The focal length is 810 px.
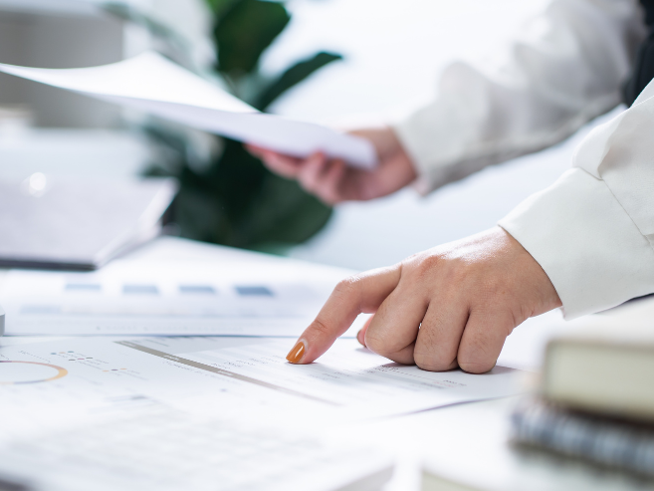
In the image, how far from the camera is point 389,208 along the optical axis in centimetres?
236

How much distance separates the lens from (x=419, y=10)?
85.2 inches

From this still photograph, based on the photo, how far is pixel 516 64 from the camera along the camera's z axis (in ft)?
3.34

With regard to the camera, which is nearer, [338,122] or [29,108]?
[338,122]

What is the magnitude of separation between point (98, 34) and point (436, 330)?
2432 mm

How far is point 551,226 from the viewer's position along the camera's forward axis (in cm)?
53

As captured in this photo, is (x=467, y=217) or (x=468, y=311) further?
(x=467, y=217)

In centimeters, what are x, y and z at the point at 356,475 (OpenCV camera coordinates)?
(1, 9, 32)

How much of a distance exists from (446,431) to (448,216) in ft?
5.83

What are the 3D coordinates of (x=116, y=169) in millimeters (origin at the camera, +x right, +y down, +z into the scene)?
(-641, -231, 2444)

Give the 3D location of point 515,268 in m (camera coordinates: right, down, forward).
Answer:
(0.12, 0.01, 0.52)

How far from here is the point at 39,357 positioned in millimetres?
515

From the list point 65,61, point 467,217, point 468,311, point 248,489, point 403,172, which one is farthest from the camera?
point 65,61

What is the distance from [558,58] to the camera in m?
1.00

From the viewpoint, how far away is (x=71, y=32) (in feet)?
8.82

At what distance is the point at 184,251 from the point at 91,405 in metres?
0.69

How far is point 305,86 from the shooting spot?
2.45 meters

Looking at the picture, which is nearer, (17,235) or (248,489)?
(248,489)

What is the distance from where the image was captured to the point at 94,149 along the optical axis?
2357 millimetres

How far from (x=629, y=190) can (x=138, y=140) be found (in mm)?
2112

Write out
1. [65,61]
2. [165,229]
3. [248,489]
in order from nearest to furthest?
1. [248,489]
2. [165,229]
3. [65,61]

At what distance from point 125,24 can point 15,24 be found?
435 millimetres

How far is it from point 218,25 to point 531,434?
6.09ft
